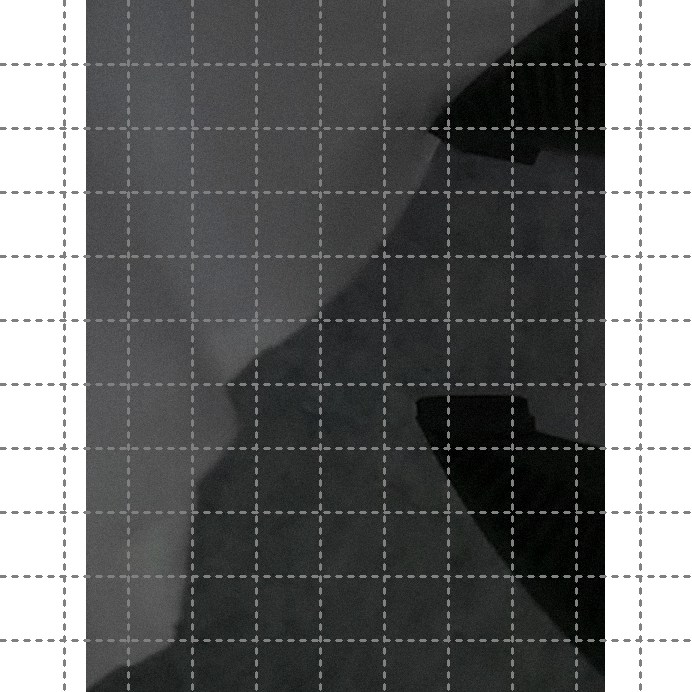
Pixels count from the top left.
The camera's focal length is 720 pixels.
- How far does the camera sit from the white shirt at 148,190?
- About 122 mm
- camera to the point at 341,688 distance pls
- About 164 mm
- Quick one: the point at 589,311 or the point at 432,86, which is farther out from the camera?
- The point at 589,311
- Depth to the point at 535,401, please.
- About 192 mm
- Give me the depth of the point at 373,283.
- About 154 mm
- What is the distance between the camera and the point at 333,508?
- About 156 mm
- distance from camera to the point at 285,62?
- About 133 mm
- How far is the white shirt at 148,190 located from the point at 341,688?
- About 117 mm
